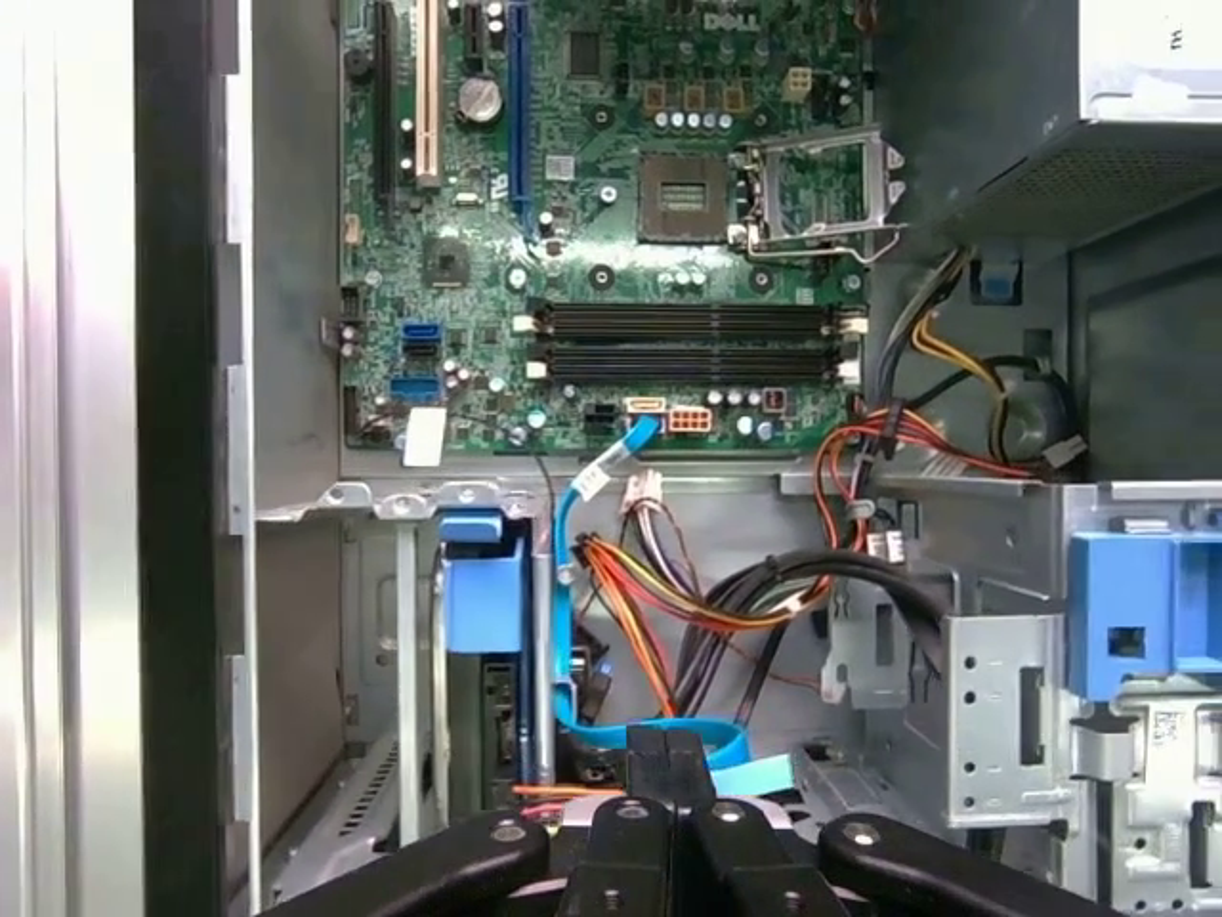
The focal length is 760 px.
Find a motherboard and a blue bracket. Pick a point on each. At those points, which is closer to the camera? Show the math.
Motherboard: pixel (613, 211), depth: about 35.0 cm
Blue bracket: pixel (1142, 591), depth: about 20.5 cm
Compare the depths: 20.5 < 35.0
Closer: blue bracket
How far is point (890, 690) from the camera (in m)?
0.32
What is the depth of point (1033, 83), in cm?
23.8
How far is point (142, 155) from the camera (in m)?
0.19
